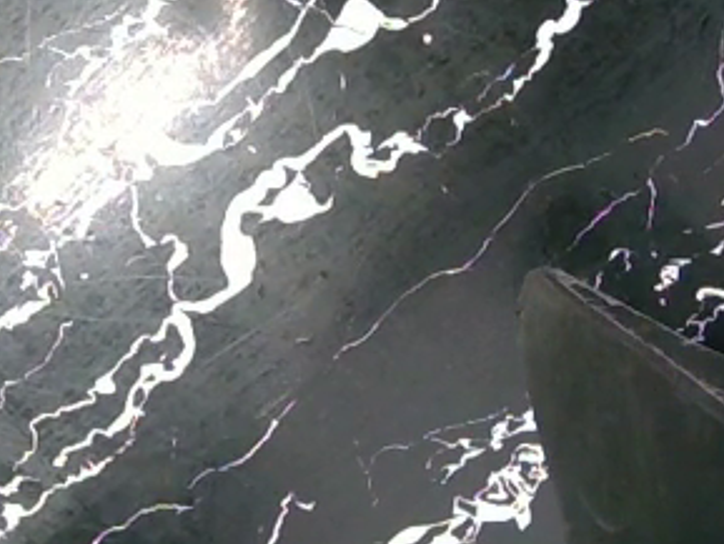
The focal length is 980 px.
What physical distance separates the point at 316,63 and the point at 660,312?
0.14 meters

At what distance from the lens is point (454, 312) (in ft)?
1.13

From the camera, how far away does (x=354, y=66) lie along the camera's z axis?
307 millimetres

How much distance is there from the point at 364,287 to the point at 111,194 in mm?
91

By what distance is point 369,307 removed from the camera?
13.46 inches

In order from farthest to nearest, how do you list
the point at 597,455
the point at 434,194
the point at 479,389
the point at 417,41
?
the point at 479,389 → the point at 434,194 → the point at 417,41 → the point at 597,455

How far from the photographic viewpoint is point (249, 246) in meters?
0.33

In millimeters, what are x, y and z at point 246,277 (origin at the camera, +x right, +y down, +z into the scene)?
(-40, 1, 336)

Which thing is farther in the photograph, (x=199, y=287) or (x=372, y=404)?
(x=372, y=404)

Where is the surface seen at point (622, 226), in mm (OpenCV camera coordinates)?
(84, -15, 333)

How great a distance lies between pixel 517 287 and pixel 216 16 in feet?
0.44

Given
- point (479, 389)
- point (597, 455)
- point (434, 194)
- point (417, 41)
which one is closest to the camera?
point (597, 455)

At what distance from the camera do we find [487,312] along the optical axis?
344 millimetres

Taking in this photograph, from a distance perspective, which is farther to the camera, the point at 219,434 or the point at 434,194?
the point at 219,434

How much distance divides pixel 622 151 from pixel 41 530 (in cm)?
25.4

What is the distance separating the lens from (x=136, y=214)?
0.33 m

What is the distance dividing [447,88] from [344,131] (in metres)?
0.04

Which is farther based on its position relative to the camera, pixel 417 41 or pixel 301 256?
pixel 301 256

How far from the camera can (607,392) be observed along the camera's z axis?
121 mm

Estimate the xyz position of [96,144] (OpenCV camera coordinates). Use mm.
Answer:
(-87, -42, 314)

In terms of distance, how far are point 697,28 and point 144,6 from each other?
171 millimetres

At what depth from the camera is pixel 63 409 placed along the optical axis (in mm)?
355

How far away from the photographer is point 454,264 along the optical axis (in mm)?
337
